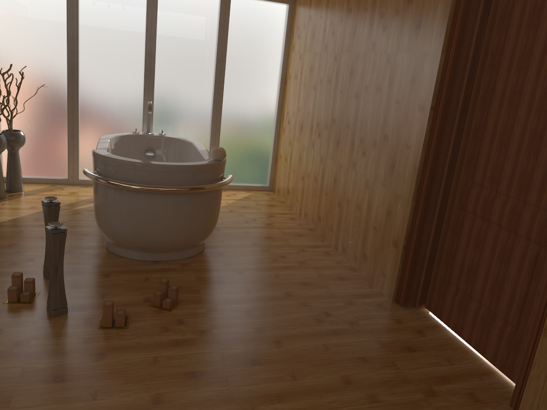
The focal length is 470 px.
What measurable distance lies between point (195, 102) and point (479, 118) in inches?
120

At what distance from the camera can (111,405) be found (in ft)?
5.98

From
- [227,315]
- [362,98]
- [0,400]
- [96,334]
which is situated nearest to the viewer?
[0,400]

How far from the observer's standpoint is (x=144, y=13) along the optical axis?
445 cm

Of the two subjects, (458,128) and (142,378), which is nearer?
(142,378)

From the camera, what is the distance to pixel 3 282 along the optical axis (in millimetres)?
2649

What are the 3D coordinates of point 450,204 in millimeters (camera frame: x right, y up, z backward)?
(1001, 5, -2686)

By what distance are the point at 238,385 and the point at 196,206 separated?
1298 mm

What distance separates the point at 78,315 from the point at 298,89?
3029 millimetres

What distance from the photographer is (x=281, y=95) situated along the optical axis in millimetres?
5020

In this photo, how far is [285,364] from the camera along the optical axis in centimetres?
220

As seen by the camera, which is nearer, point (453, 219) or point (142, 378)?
point (142, 378)

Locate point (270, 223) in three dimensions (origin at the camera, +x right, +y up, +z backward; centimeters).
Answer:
(-3, -17, -418)

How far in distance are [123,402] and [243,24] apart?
388 centimetres

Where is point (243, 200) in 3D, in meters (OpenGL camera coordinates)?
(-0.31, 0.05, -4.81)

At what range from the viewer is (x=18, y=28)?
165 inches

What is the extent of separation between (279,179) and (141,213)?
2402 millimetres

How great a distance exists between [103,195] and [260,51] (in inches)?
103

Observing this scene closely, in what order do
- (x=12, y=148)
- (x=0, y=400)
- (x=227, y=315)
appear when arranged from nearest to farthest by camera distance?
(x=0, y=400) → (x=227, y=315) → (x=12, y=148)

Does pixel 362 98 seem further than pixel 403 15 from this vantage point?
Yes

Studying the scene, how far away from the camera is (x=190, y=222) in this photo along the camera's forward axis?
3.03 metres

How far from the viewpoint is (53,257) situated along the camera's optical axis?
7.51ft

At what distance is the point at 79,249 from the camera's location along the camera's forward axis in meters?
3.20
